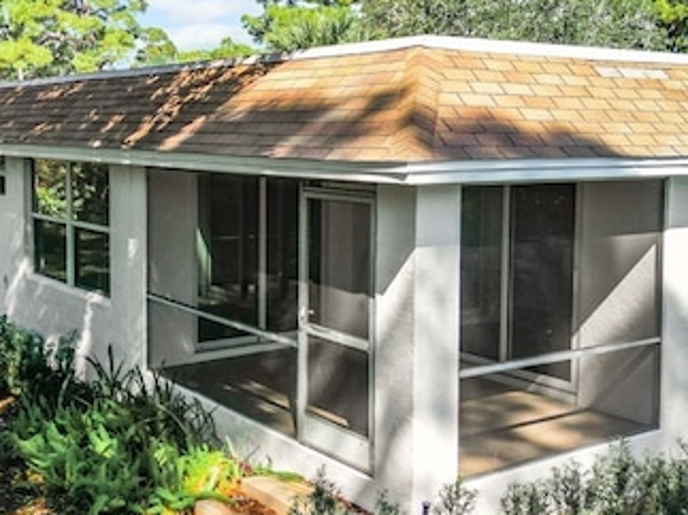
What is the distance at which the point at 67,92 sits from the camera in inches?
482

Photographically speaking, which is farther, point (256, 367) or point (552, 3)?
point (552, 3)

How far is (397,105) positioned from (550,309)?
342 centimetres

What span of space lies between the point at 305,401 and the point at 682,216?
3.67 metres

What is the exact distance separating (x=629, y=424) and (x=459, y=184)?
136 inches

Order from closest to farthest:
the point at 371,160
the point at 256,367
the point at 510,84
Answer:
the point at 371,160, the point at 510,84, the point at 256,367

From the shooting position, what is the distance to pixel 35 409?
29.1ft

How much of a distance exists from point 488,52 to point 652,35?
25.0 m

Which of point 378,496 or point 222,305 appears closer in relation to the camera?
point 378,496

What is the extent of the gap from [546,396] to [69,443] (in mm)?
4601

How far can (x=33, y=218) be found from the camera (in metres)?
12.3

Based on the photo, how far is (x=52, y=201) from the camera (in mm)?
11849

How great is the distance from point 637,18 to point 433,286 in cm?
2642

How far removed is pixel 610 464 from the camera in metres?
7.68

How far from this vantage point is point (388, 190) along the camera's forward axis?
263 inches

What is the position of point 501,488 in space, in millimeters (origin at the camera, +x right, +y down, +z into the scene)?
(1198, 1764, 7200)

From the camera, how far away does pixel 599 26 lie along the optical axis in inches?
1136

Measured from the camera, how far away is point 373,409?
6918 mm

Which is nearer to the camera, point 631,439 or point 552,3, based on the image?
point 631,439

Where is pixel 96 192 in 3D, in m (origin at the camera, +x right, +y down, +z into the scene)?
(-2.89, -0.76, 10.81)

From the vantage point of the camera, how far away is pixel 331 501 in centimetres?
646

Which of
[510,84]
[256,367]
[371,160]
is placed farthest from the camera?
[256,367]

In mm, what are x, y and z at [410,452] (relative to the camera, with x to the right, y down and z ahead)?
(458, 1364, 6569)
